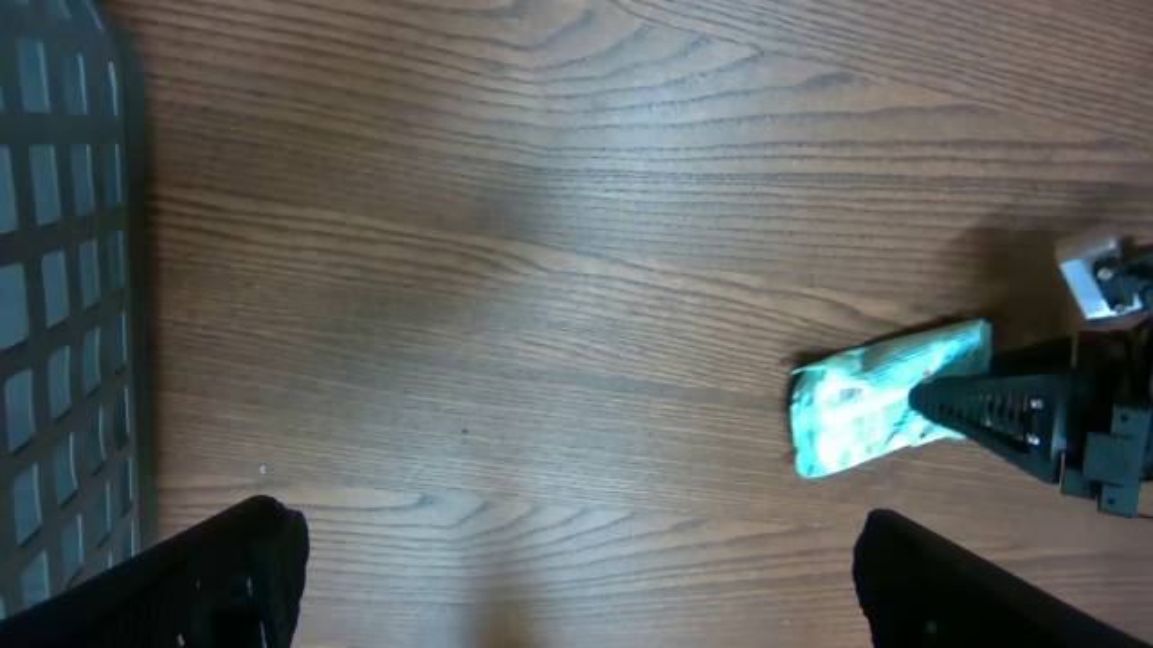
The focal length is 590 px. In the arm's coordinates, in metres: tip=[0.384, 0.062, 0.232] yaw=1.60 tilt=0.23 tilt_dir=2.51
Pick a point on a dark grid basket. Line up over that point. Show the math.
Dark grid basket: pixel (78, 492)
Spot straight below the gripper: (515, 270)
Offset right in the image: about -0.181 m
Offset up in the image: about -0.072 m
Image right, in the arm's axes = (cos(yaw), sin(yaw)) = (cos(1.60), sin(1.60)) = (-0.029, 1.000)
Image up, in the arm's axes = (-sin(yaw), cos(yaw)) = (-1.000, -0.029)
Move = offset right * image right + offset up * image up = -0.181 * (-0.029, 1.000) + (-0.072) * (-1.000, -0.029) = (0.077, -0.179) m
Target = tip + move = (0.384, 0.062) + (0.077, -0.179) = (0.461, -0.117) m
Length of the move = sqrt(0.077^2 + (-0.179)^2) = 0.195 m
Lined up to begin with (within 0.02 m)? 0.195 >= 0.02, so no
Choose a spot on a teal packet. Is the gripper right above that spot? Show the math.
Teal packet: pixel (854, 420)
Spot straight below the gripper: (515, 270)
Offset right in the image: about 0.208 m
Offset up in the image: about -0.095 m
Image right, in the arm's axes = (cos(yaw), sin(yaw)) = (cos(1.60), sin(1.60)) = (-0.029, 1.000)
Image up, in the arm's axes = (-sin(yaw), cos(yaw)) = (-1.000, -0.029)
Move = offset right * image right + offset up * image up = 0.208 * (-0.029, 1.000) + (-0.095) * (-1.000, -0.029) = (0.089, 0.211) m
Target = tip + move = (0.384, 0.062) + (0.089, 0.211) = (0.473, 0.273) m
Length of the move = sqrt(0.089^2 + 0.211^2) = 0.229 m
Lined up (within 0.02 m)? 0.229 >= 0.02, so no
